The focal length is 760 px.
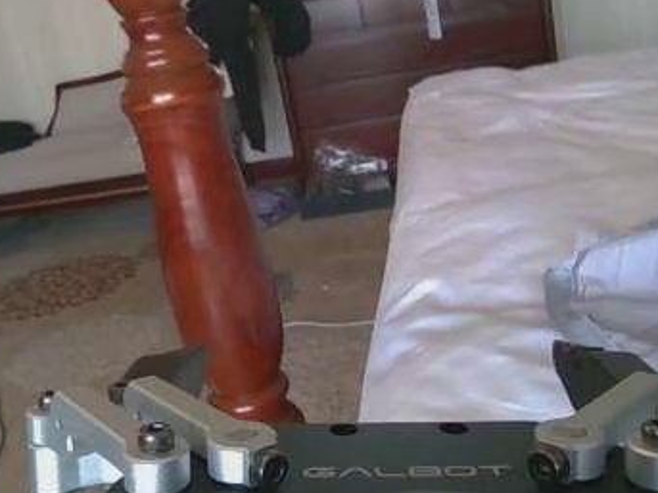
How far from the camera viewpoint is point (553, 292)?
0.576 m

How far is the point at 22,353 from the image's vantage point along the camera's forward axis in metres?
2.313

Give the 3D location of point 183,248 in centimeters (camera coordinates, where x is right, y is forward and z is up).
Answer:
(-12.7, 66.3, -0.1)

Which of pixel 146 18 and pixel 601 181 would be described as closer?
pixel 146 18

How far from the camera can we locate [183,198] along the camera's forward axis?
649 mm

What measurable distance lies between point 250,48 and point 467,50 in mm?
899

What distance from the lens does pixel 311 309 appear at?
2225 millimetres

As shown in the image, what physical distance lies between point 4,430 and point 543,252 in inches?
63.68

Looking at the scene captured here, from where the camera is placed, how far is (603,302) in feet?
1.843

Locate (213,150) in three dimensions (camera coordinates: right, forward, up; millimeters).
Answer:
(-98, 646, 83)

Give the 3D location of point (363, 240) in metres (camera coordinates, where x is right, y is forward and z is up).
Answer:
(0.123, 2.697, 0.024)

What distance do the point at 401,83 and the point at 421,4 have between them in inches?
13.15

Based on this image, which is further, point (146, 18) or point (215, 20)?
point (215, 20)

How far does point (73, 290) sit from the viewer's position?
9.024 feet

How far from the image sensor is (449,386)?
19.75 inches

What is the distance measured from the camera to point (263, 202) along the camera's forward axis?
3.096 metres

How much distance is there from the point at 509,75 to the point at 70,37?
280.3 centimetres

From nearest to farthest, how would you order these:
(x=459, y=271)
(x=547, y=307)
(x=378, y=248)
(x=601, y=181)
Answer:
1. (x=547, y=307)
2. (x=459, y=271)
3. (x=601, y=181)
4. (x=378, y=248)

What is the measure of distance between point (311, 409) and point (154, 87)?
121.0cm

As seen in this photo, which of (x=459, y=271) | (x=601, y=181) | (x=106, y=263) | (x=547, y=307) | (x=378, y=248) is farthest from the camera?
(x=106, y=263)

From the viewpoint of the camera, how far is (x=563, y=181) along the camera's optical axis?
84.3 cm

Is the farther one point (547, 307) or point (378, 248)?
point (378, 248)

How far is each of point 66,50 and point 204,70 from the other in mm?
3470
